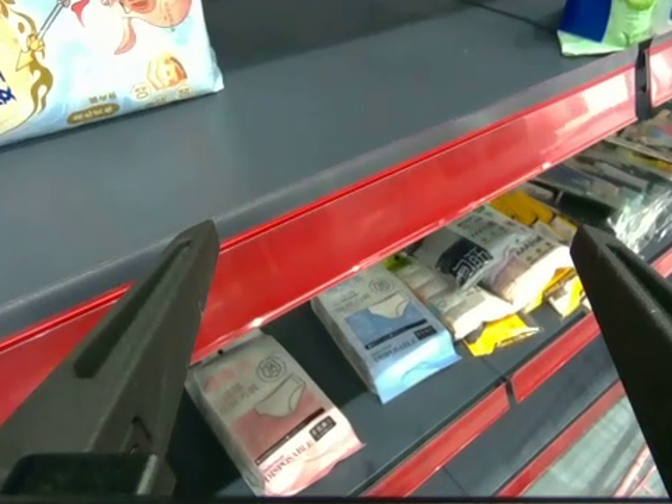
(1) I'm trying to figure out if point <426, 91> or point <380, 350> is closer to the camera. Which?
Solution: Point <426, 91>
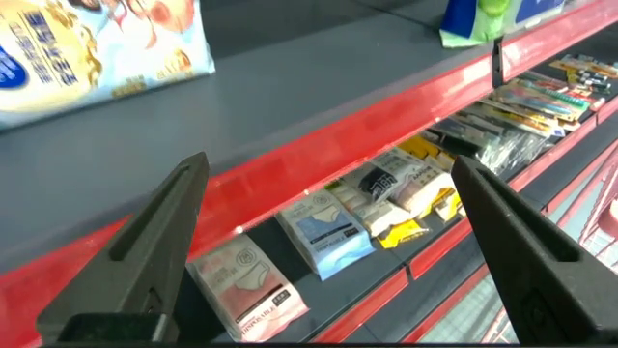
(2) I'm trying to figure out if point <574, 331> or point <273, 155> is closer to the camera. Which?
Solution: Point <574, 331>
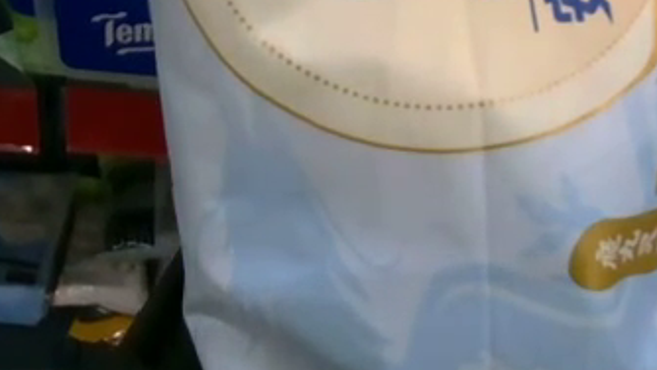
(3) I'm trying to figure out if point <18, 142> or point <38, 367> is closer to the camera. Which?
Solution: Point <18, 142>
